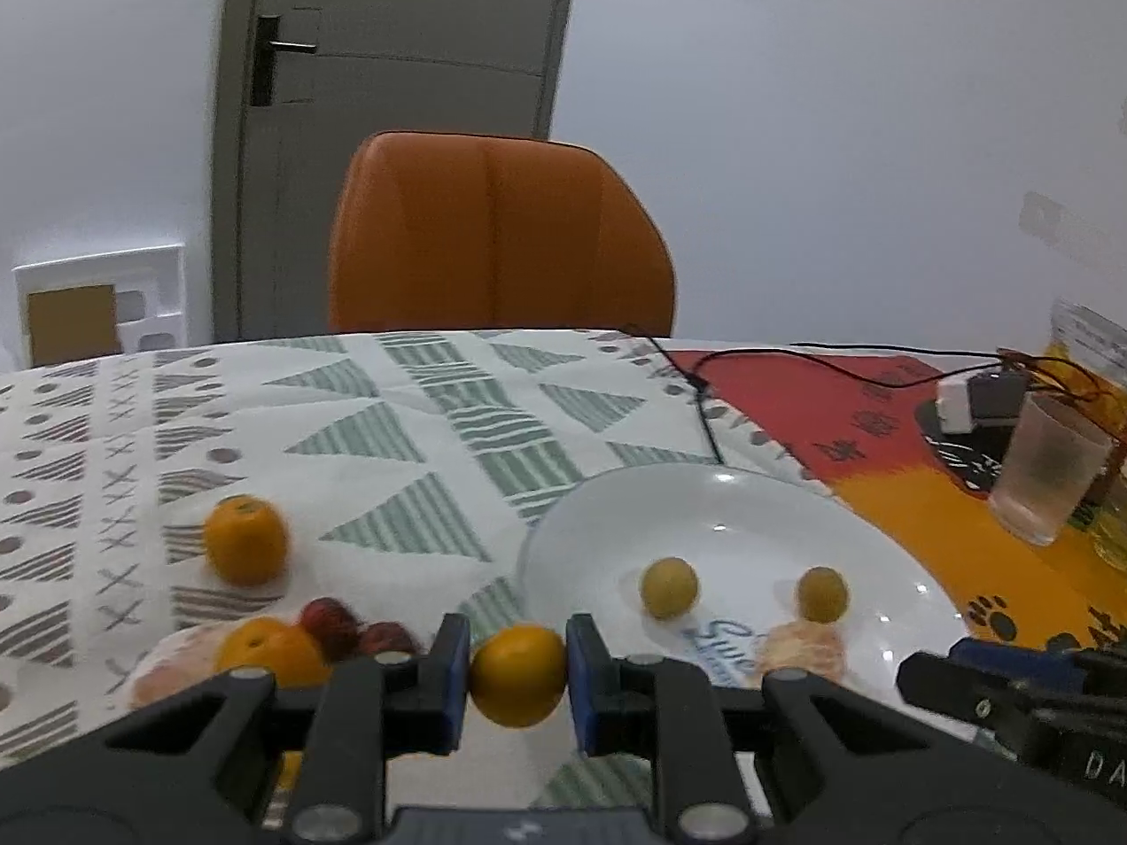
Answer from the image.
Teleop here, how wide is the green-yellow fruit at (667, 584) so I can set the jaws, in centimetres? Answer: 2.6 centimetres.
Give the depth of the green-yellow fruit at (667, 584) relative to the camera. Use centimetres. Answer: 27.2 centimetres.
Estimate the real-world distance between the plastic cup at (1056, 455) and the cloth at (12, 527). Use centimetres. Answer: 66.4 centimetres.
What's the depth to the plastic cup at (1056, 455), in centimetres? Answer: 36.7 centimetres.
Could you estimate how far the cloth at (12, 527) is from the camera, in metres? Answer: 0.260 metres.
